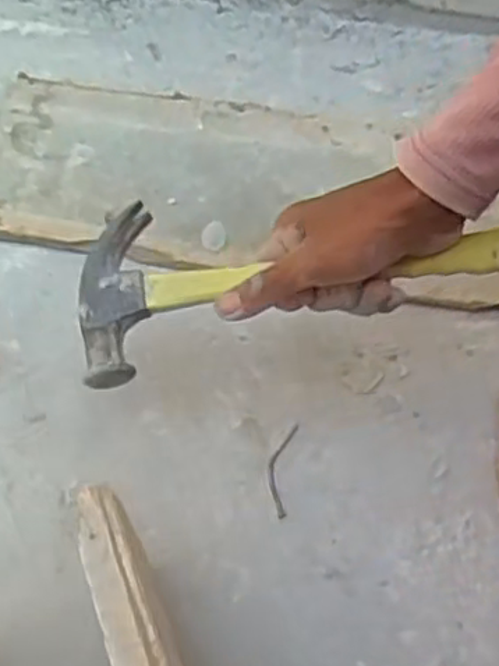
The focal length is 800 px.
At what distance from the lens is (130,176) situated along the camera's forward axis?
696mm

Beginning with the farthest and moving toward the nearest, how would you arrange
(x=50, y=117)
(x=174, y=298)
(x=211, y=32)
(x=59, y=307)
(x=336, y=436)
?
(x=211, y=32), (x=50, y=117), (x=59, y=307), (x=336, y=436), (x=174, y=298)

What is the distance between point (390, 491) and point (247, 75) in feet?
1.349

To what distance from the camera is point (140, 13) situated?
819 millimetres

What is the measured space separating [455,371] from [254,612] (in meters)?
0.248

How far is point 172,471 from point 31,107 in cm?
34.9

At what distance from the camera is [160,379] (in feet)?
2.035

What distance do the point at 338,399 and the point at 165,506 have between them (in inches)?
6.04

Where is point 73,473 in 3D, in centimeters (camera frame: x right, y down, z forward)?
(-12.8, 10.3, 57.6)

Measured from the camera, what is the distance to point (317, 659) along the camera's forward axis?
50.3 cm

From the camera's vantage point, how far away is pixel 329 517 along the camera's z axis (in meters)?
0.560

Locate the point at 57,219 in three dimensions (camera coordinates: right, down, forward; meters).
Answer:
(-0.152, -0.086, 0.667)

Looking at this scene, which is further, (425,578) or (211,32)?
(211,32)

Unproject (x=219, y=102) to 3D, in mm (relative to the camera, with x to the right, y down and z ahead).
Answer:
(-25, -194, 738)

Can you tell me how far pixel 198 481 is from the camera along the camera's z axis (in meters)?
0.572

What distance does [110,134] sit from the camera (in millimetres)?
716

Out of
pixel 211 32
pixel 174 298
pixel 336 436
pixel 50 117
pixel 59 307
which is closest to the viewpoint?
pixel 174 298

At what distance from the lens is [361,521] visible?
55.9cm

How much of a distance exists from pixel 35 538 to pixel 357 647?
237 millimetres

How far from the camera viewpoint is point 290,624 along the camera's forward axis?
20.30 inches

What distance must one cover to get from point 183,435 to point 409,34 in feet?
1.527

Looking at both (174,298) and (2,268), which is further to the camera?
(2,268)

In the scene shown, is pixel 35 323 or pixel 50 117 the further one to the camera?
pixel 50 117
